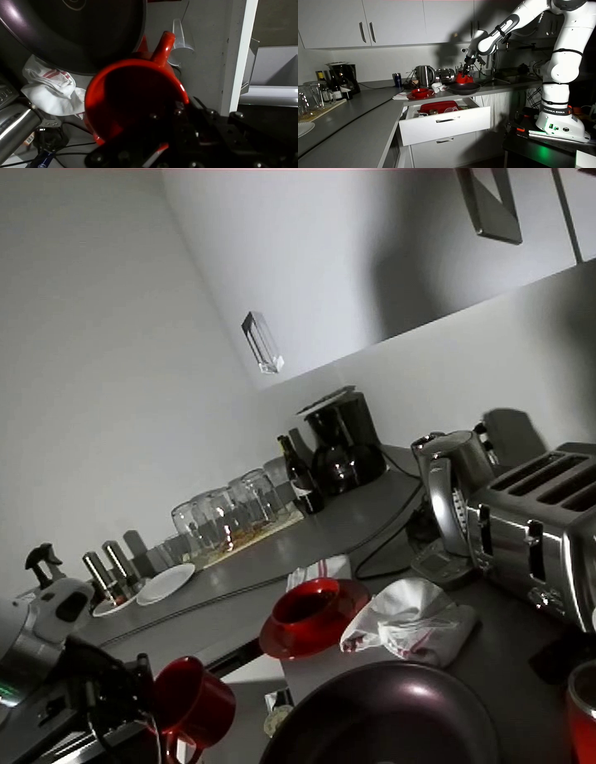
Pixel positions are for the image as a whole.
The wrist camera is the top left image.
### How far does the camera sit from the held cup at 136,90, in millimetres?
The camera is 211 millimetres from the held cup at 136,90.

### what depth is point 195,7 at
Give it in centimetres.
About 45.4 centimetres from the camera.

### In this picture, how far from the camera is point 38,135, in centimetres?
Roughly 83.4 centimetres from the viewpoint.

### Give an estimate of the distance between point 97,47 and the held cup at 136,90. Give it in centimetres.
Around 21.8 centimetres.

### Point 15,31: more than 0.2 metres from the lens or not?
yes

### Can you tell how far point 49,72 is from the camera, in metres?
Maybe 0.464 metres.

